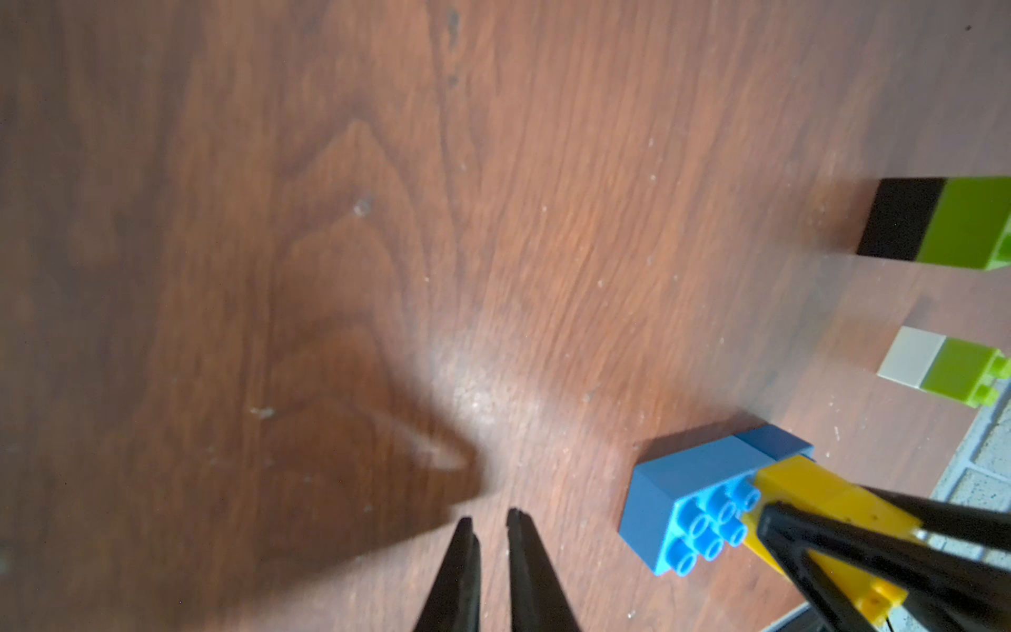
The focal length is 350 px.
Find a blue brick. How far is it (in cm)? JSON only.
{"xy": [693, 490], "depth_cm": 12.6}
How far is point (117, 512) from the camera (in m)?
0.064
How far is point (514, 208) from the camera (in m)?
0.081
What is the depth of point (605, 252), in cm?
9.7
